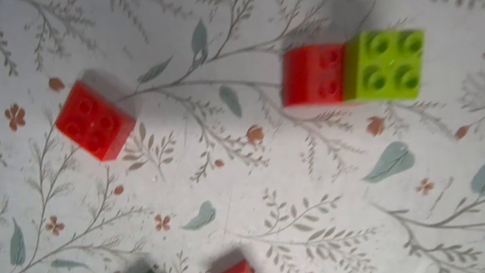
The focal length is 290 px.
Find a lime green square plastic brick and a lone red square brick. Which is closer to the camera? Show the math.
Lime green square plastic brick: at (386, 65), depth ~ 14.7 cm
Lone red square brick: at (96, 121), depth ~ 18.5 cm
Depths: 14.7 < 18.5
Closer: lime green square plastic brick
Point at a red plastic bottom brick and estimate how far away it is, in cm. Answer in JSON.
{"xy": [313, 75], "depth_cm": 16.9}
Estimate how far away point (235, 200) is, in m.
0.20
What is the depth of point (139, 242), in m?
0.21
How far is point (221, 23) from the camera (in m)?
0.19
